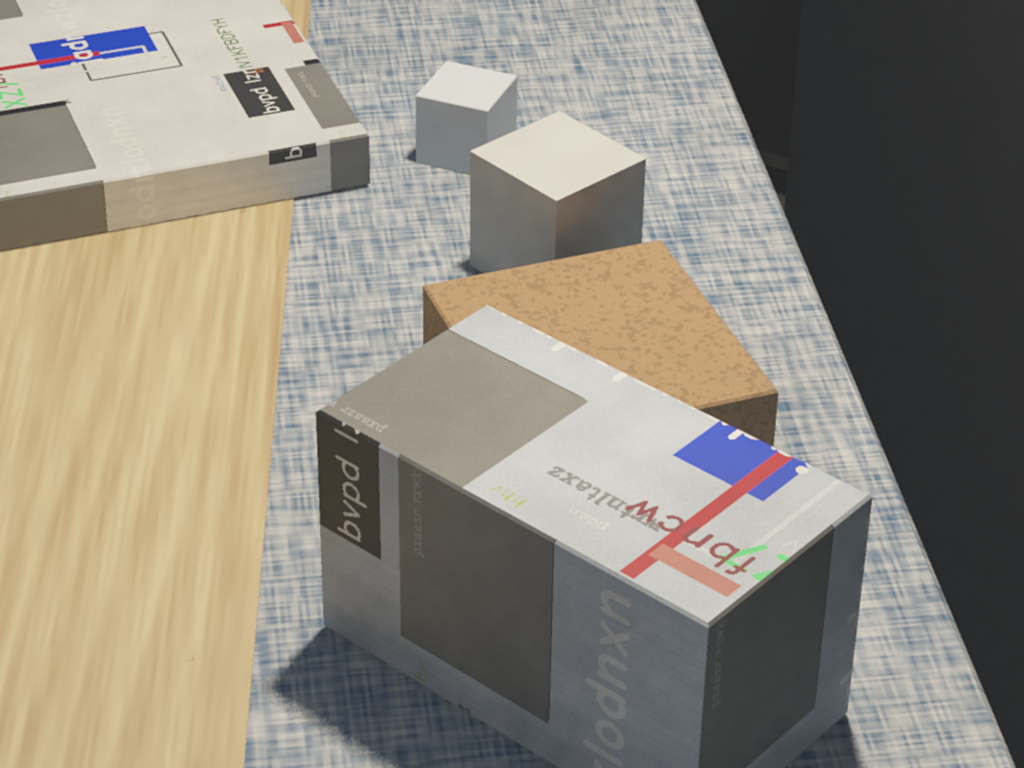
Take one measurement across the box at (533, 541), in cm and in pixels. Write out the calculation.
Actual size ≈ 15.5 cm
Edges: (316, 433), (848, 698)
Size in pixels = √((848 - 316)² + (698 - 433)²) = 594 px
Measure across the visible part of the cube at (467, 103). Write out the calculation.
Actual size ≈ 3.7 cm
Edges: (453, 170), (475, 67)
Size in pixels = √((475 - 453)² + (170 - 67)²) = 105 px
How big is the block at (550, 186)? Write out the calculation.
Actual size ≈ 5.8 cm
Edges: (470, 202), (645, 168)
Size in pixels = √((645 - 470)² + (202 - 168)²) = 178 px
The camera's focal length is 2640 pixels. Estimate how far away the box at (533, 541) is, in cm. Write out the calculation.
Distance from the camera = focal length × actual size / size in pixels = 2640 × 15.5 / 594 = 68.9 cm
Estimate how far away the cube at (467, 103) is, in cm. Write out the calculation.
Distance from the camera = focal length × actual size / size in pixels = 2640 × 3.7 / 105 = 93.0 cm
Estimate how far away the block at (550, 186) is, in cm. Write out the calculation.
Distance from the camera = focal length × actual size / size in pixels = 2640 × 5.8 / 178 = 86.0 cm
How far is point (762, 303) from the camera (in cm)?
85.8
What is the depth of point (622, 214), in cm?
85.2
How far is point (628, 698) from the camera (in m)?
0.647
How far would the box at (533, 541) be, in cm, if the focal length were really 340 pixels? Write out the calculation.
Distance from the camera = focal length × actual size / size in pixels = 340 × 15.5 / 594 = 8.9 cm
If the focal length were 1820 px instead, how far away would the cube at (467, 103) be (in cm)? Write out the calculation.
Distance from the camera = focal length × actual size / size in pixels = 1820 × 3.7 / 105 = 64.1 cm
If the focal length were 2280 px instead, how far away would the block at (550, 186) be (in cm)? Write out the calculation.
Distance from the camera = focal length × actual size / size in pixels = 2280 × 5.8 / 178 = 74.3 cm
